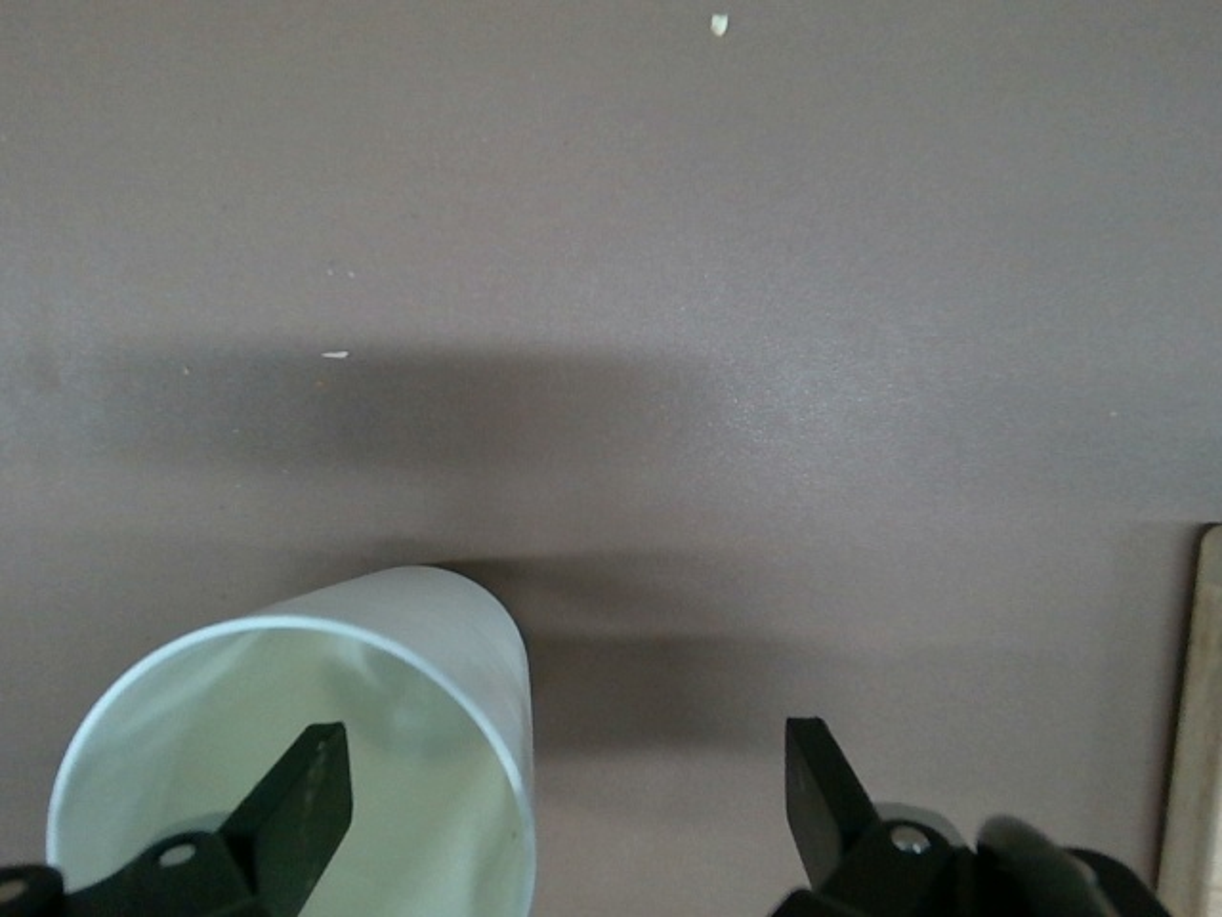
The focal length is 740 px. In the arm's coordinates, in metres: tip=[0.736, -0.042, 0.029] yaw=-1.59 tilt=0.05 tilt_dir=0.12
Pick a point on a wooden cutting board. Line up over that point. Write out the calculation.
Wooden cutting board: pixel (1190, 870)
Spot straight below the gripper: (566, 730)
Gap right in the image ≈ 0.158 m
Gap up in the image ≈ -0.049 m
Image right, in the arm's axes = (cos(yaw), sin(yaw)) = (cos(-1.59), sin(-1.59)) = (-0.019, -1.000)
Image up, in the arm's axes = (-sin(yaw), cos(yaw)) = (1.000, -0.019)
Move = gap right × image right + gap up × image up = 0.158 × (-0.019, -1.000) + (-0.049) × (1.000, -0.019) = (-0.052, -0.157) m
New position = tip + move = (0.736, -0.042) + (-0.052, -0.157) = (0.684, -0.199) m
Length of the move = √((-0.052)² + (-0.157)²) = 0.165 m
Lined up already (within 0.02 m)? 0.165 ≥ 0.02, so no
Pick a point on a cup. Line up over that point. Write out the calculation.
Cup: pixel (405, 654)
Spot straight below the gripper: (566, 730)
Gap right in the image ≈ -0.022 m
Gap up in the image ≈ 0.035 m
Image right, in the arm's axes = (cos(yaw), sin(yaw)) = (cos(-1.59), sin(-1.59)) = (-0.019, -1.000)
Image up, in the arm's axes = (-sin(yaw), cos(yaw)) = (1.000, -0.019)
Move = gap right × image right + gap up × image up = -0.022 × (-0.019, -1.000) + 0.035 × (1.000, -0.019) = (0.035, 0.021) m
New position = tip + move = (0.736, -0.042) + (0.035, 0.021) = (0.771, -0.021) m
Length of the move = √(0.035² + 0.021²) = 0.041 m
Lined up already (within 0.02 m)? 0.041 ≥ 0.02, so no
